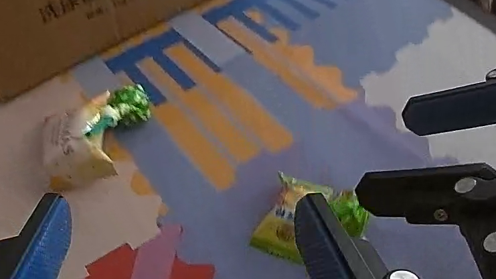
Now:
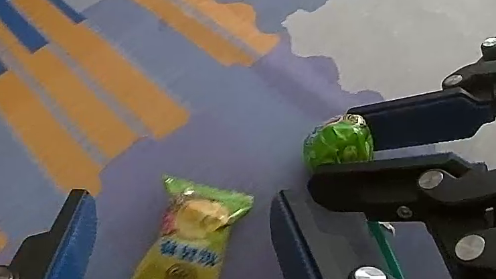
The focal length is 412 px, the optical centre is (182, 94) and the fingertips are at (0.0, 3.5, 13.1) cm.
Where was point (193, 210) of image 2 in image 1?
[297, 191]
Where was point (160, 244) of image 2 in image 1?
[275, 210]
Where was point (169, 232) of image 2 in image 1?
[281, 203]
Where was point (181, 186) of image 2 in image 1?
[289, 178]
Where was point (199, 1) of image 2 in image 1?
[302, 63]
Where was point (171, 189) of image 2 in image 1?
[283, 178]
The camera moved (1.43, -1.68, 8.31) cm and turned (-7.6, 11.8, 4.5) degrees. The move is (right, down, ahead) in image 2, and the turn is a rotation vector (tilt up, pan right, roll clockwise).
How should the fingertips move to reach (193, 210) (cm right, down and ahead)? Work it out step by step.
Match in image 1: (297, 191)
Lens distortion: small
Corrected for the turn = (297, 191) rotated by (7.6, -11.8, -4.5) degrees = (213, 127)
Disparity in y = 127 - 210 = -83 px
Pixels from centre = 127 - 94 = 33 px
Depth = (focal length × move down - pixels from centre × move ahead) / disparity = (412 × (-1.68) - 33 × 8.31) / (-83) = (-692.16 - 274.23) / (-83) = -966.39 / (-83) = 11.6 cm
Right of the camera = (x - centre x) × depth / focal length = (193 - 182) × 11.6 / 412 = 0.3 cm
Down from the camera = (y - centre y) × depth / focal length = (210 - 94) × 11.6 / 412 = 3.3 cm
From the fingertips = (right, down, depth) - fingertips = (0.3, 3.3, 11.6) - (0.0, 3.5, 13.1) = (0.3, -0.2, -1.5) cm
Between the fingers? yes
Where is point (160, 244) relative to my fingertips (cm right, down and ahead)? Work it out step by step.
Match in image 1: (275, 210)
Lens distortion: small
Corrected for the turn = (275, 210) rotated by (7.6, -11.8, -4.5) degrees = (194, 147)
Disparity in y = 147 - 244 = -97 px
Pixels from centre = 147 - 94 = 53 px
Depth = (focal length × move down - pixels from centre × move ahead) / disparity = (412 × (-1.68) - 53 × 8.31) / (-97) = (-692.16 - 440.43) / (-97) = -1132.59 / (-97) = 11.7 cm
Right of the camera ≈ -0.6 cm
Down from the camera ≈ 4.4 cm
From the fingertips = (right, down, depth) - fingertips = (-0.6, 4.4, 11.7) - (0.0, 3.5, 13.1) = (-0.6, 0.9, -1.4) cm
Between the fingers? yes
